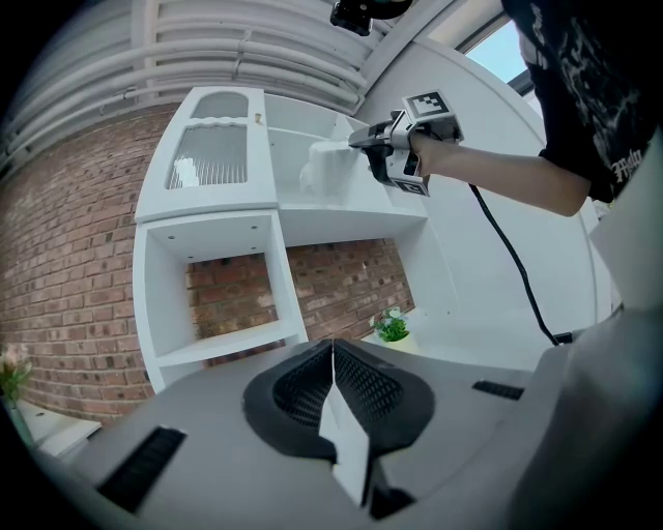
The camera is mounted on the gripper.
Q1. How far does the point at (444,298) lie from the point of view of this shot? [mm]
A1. approximately 654 millimetres

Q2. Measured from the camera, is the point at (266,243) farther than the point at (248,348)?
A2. yes

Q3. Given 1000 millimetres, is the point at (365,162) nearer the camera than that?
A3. yes

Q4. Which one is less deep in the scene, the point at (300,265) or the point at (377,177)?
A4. the point at (377,177)

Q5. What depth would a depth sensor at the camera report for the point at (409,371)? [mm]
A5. approximately 61 millimetres

